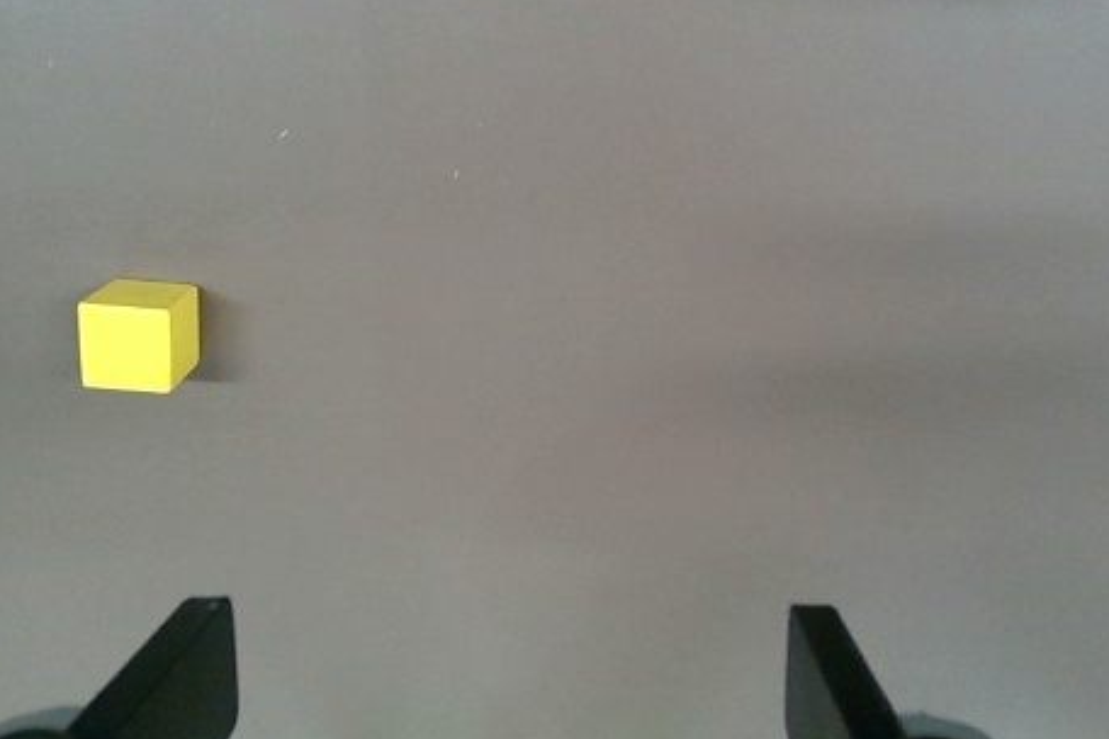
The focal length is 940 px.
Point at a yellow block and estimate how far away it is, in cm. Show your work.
Pixel: (134, 324)
Opposite edges: (138, 280), (138, 390)
Apparent size = 390 − 280 = 110 px
True size ≈ 6.4 cm
Distance from the camera = focal length × true size ÷ apparent size = 940 × 6.4 ÷ 110 = 54.7 cm
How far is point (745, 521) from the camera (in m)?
0.610
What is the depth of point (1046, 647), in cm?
64.7
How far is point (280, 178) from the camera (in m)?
0.535
